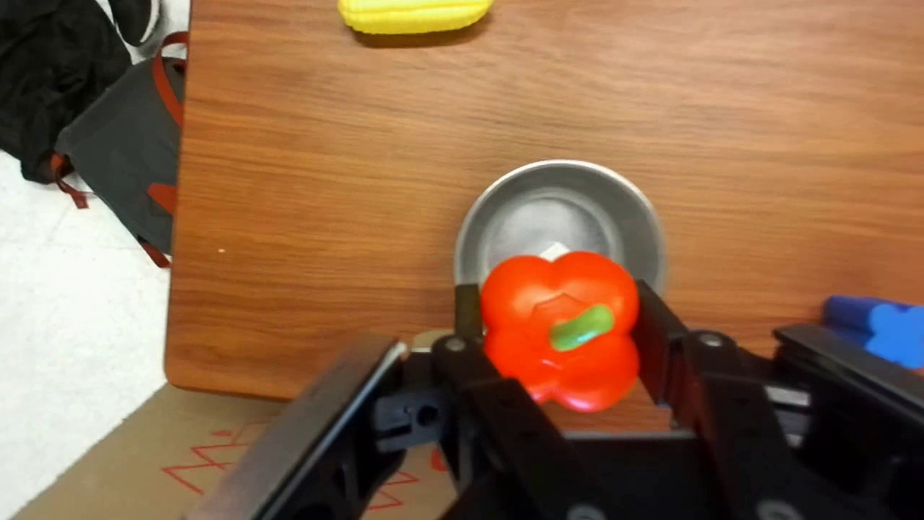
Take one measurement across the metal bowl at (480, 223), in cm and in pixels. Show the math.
Real size ≈ 11.4 cm
Opposite edges: (463, 220), (661, 228)
Size in the image = √((661 - 463)² + (228 - 220)²) = 198 px
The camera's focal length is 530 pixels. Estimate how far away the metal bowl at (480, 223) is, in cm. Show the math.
Depth = focal length · real size / size in the image = 530 · 11.4 / 198 = 30.5 cm
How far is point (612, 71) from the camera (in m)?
0.35
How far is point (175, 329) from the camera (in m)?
0.37
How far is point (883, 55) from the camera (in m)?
0.34
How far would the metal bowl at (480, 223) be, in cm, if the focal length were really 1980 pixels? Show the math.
Depth = focal length · real size / size in the image = 1980 · 11.4 / 198 = 114.0 cm
